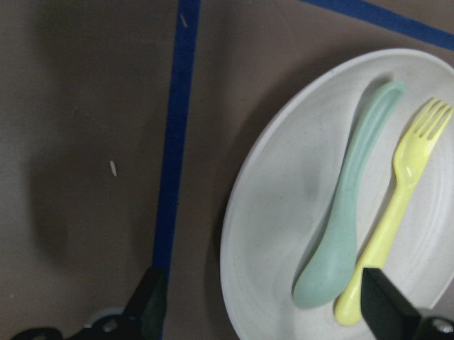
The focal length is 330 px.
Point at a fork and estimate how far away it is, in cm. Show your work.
Location: (415, 148)
Endpoints: (338, 322), (438, 100)
Apparent size = √((438 − 338)² + (322 − 100)²) = 243 px
Real size ≈ 16.5 cm
Depth = focal length × real size ÷ apparent size = 330 × 16.5 ÷ 243 = 22.4 cm
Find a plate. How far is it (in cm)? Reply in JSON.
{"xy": [278, 208], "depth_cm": 19.6}
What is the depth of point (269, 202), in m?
0.190
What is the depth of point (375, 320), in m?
0.123
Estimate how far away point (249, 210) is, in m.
0.185
